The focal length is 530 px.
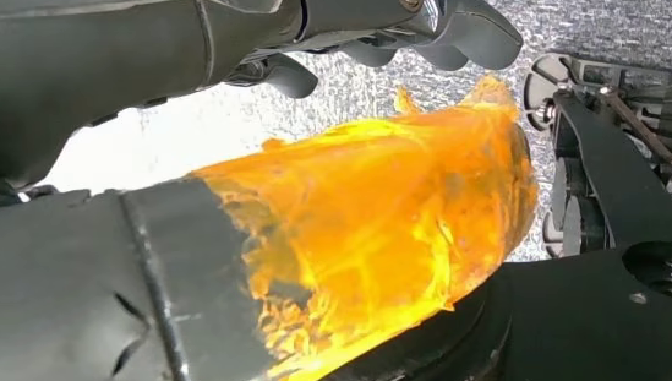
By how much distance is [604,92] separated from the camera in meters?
0.495

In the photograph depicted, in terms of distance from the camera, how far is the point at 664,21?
49.5 cm

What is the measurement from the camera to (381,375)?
0.119m

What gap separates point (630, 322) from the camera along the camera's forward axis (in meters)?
0.192

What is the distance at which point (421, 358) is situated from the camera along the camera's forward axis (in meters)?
0.124

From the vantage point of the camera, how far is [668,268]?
239 mm

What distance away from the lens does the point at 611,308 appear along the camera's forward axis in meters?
0.200

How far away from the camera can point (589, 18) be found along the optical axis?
544 mm

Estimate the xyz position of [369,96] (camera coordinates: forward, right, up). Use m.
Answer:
(0.780, 0.050, 0.139)

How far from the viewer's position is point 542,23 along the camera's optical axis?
58.1cm
